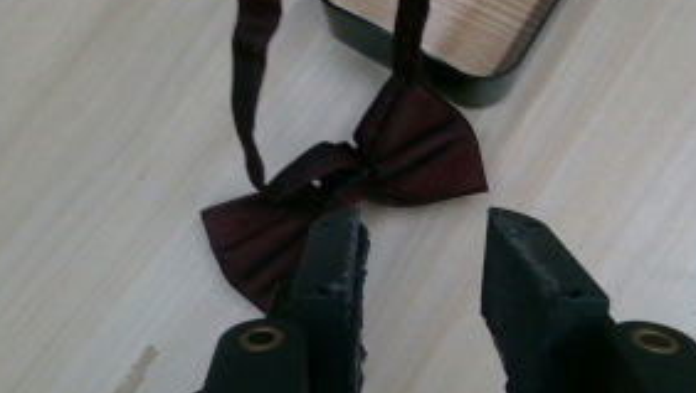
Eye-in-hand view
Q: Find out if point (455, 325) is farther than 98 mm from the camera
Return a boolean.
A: true
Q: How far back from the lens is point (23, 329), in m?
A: approximately 0.243 m
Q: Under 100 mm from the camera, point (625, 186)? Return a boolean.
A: false
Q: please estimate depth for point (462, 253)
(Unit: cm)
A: approximately 22.6 cm
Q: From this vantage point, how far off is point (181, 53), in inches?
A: approximately 10.6 in
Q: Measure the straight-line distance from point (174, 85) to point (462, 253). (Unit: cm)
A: approximately 15.8 cm
